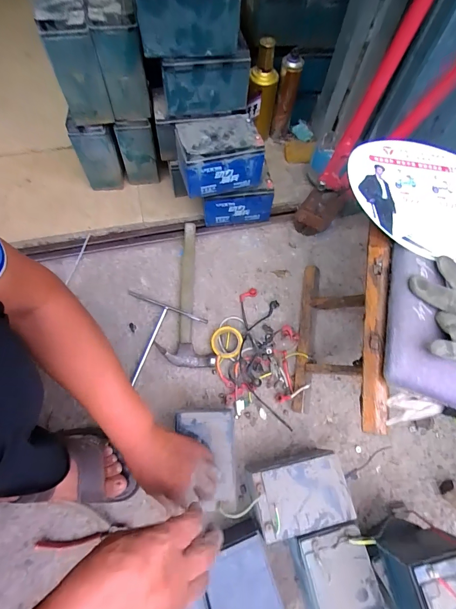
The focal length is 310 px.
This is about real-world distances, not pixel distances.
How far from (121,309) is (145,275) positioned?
3.65 inches

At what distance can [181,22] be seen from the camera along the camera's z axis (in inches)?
18.19

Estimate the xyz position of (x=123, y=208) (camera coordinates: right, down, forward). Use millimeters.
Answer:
(-252, -233, 754)

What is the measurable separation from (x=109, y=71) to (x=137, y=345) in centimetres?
49.3

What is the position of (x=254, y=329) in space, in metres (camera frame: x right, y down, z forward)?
(0.056, 0.053, 0.667)

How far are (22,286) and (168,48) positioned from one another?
1.462 feet

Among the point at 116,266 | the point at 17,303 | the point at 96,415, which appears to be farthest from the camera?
the point at 116,266

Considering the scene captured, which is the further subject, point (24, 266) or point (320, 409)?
point (320, 409)

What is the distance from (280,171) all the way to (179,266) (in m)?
0.37

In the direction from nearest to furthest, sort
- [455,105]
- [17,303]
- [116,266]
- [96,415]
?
1. [17,303]
2. [96,415]
3. [455,105]
4. [116,266]

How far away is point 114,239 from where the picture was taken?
70.2 centimetres

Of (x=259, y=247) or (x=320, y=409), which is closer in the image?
(x=320, y=409)

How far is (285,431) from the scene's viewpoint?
617 mm

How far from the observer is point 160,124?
0.60 meters

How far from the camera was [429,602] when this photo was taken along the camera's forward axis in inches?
14.75

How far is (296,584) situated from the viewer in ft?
1.76

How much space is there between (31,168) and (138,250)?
1.191 ft

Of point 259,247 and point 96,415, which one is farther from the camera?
point 259,247

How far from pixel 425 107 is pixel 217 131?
33.7 cm

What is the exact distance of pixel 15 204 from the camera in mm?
748

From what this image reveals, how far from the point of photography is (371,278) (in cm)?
41.8

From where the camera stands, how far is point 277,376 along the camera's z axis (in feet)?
2.12

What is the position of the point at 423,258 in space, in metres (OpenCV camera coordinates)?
(0.250, -0.058, 0.403)
